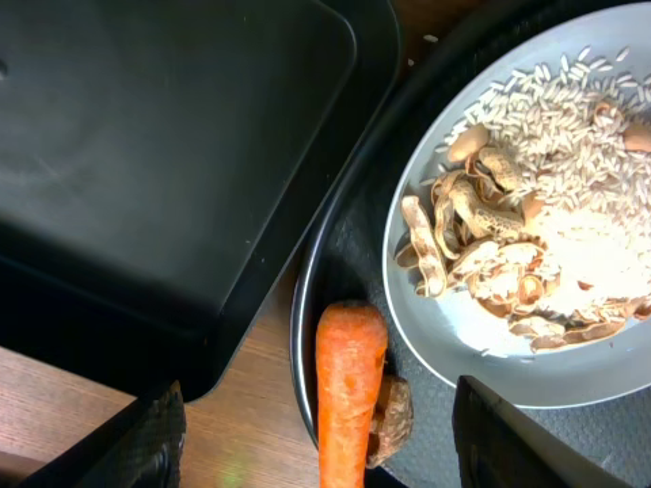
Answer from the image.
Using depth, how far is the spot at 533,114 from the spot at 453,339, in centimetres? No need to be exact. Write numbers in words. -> twelve centimetres
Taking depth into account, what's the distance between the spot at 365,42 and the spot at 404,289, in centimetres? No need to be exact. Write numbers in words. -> eleven centimetres
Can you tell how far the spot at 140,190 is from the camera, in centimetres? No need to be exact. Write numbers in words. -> nineteen centimetres
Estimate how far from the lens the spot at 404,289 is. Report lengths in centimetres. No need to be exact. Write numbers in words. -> twenty-one centimetres
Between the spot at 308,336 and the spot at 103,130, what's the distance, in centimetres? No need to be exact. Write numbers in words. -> thirteen centimetres
